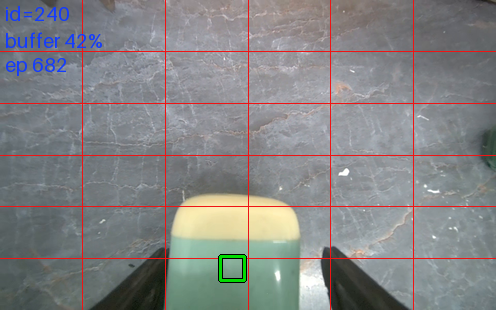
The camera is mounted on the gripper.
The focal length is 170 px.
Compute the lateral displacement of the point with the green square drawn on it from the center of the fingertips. Left 0.5 cm.
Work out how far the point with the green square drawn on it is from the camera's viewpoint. 6.3 cm.
